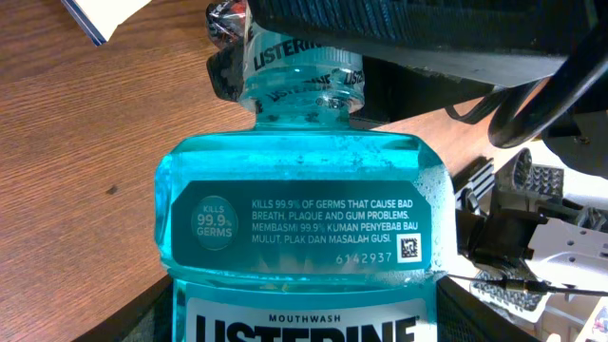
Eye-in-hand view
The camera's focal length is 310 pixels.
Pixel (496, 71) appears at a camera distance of 3 inches.
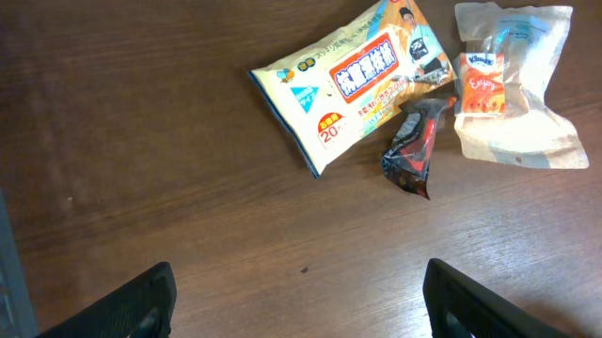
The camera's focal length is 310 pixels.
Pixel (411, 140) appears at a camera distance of 14 inches.
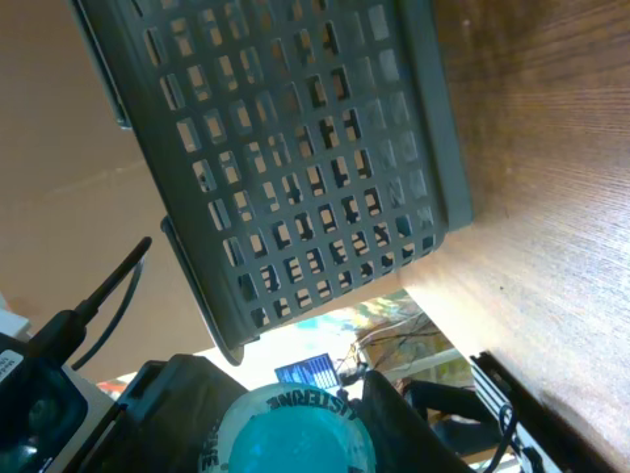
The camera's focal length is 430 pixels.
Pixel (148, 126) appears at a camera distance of 13 inches.
